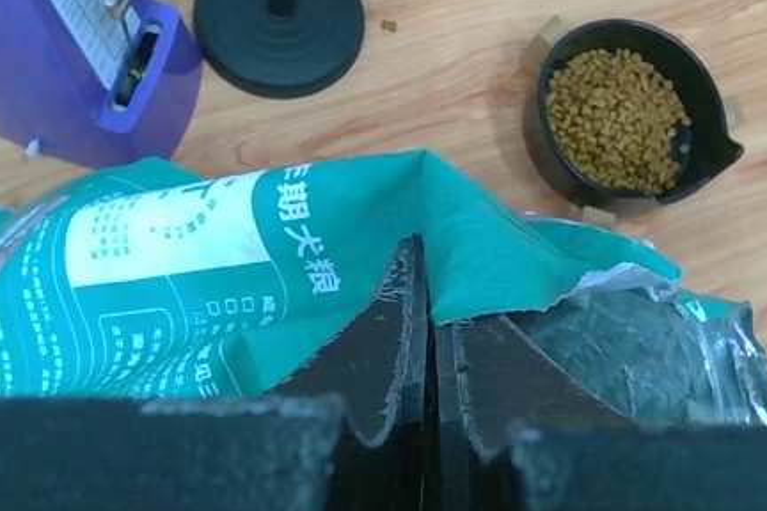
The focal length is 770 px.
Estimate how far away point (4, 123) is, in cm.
42.4
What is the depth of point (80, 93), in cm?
37.1
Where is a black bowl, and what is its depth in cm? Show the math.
Pixel: (611, 36)
Edge pixels: (532, 154), (712, 78)
Size in pixels = sqrt((712 - 532)^2 + (154 - 78)^2) = 195 px
Real size: about 13.2 cm
Depth = focal length * real size / size in pixels = 770 * 13.2 / 195 = 52.1 cm
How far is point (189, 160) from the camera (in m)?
0.466
